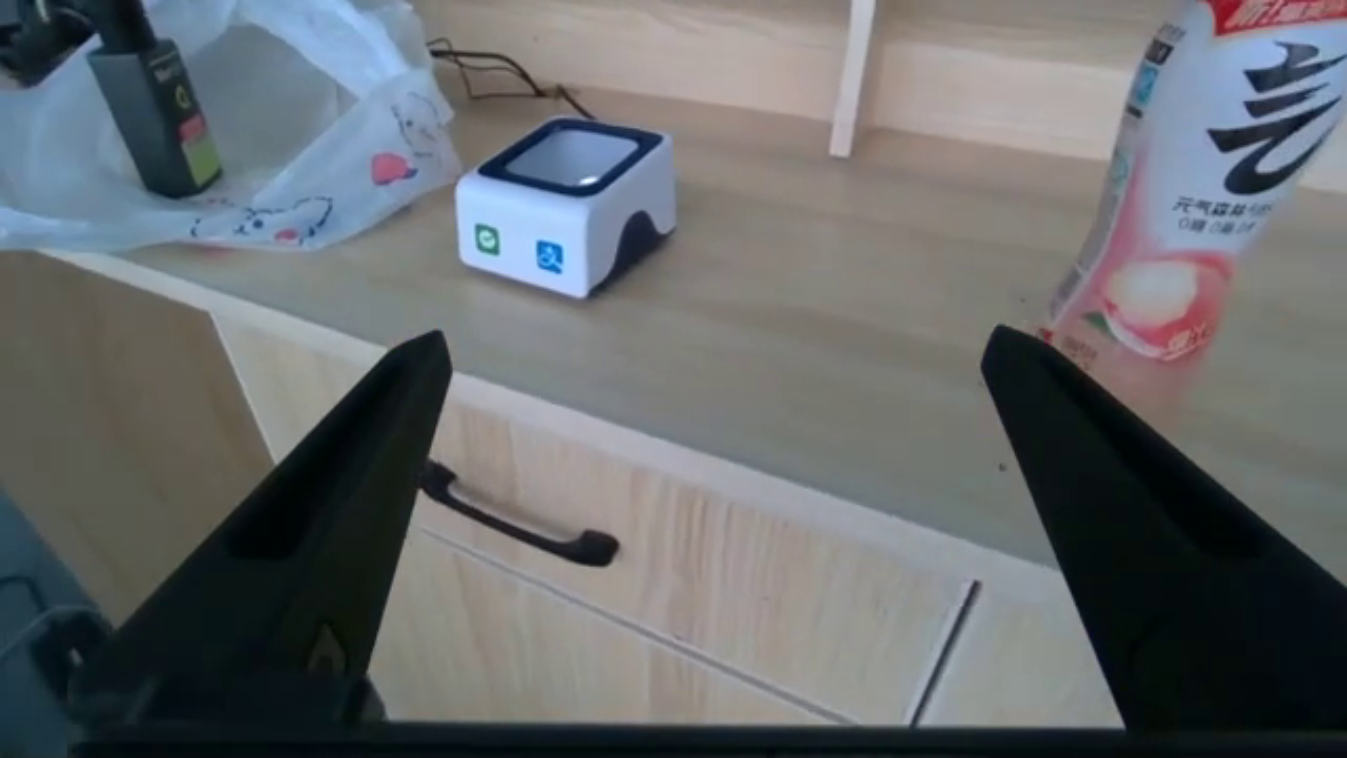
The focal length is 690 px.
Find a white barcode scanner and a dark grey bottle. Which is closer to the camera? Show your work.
White barcode scanner: pixel (563, 205), depth ≈ 37.1 cm
Dark grey bottle: pixel (154, 95), depth ≈ 46.0 cm
Compare the depths: 37.1 < 46.0
Closer: white barcode scanner
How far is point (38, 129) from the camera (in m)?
0.451
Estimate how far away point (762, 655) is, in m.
0.374
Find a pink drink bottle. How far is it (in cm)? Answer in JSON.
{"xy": [1190, 190], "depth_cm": 25.1}
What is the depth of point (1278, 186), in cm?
24.4
